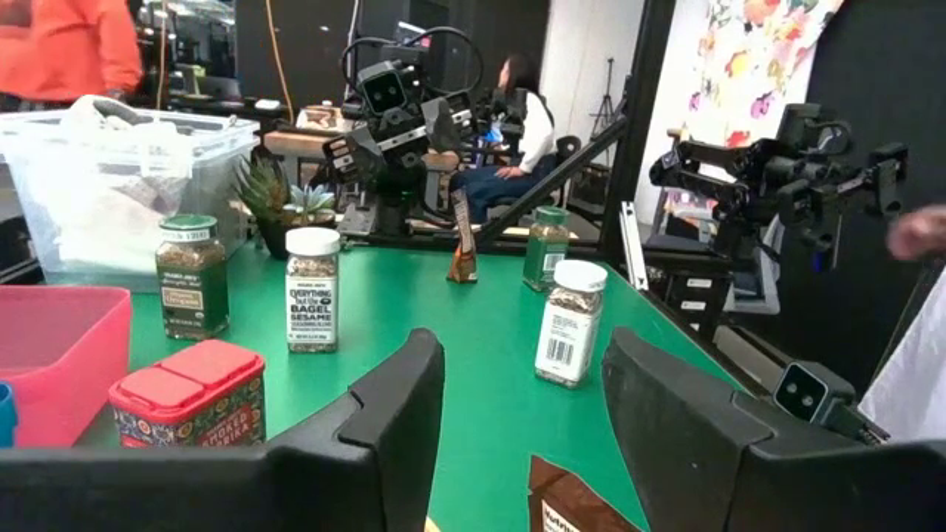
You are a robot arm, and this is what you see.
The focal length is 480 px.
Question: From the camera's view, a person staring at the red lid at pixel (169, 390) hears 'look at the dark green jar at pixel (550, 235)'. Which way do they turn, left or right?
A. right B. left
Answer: A

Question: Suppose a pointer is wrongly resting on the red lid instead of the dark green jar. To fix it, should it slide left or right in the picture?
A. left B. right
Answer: B

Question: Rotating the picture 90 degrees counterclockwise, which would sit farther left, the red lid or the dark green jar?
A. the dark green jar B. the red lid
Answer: A

